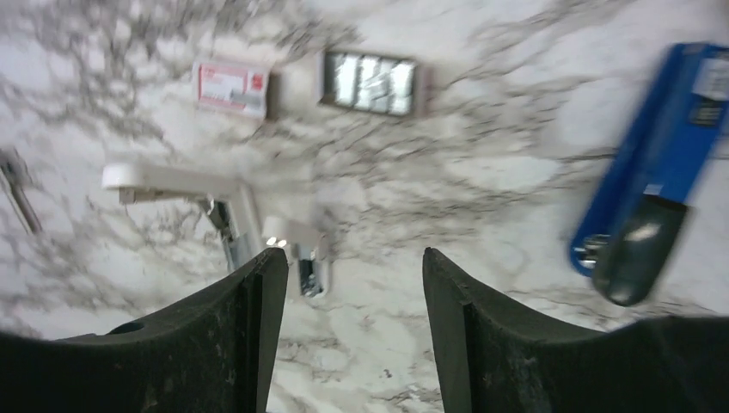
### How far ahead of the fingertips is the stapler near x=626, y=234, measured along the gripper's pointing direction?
About 38 mm, forward only.

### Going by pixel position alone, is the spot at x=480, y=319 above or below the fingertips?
The spot at x=480, y=319 appears below the fingertips in the picture.

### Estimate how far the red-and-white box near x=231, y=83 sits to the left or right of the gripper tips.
Best guess: 99 mm left.

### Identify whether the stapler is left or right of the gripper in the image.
My answer: right.

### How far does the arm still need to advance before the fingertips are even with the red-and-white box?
Around 178 mm to go.

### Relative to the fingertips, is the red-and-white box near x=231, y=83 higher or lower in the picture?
The red-and-white box near x=231, y=83 is higher in the picture.

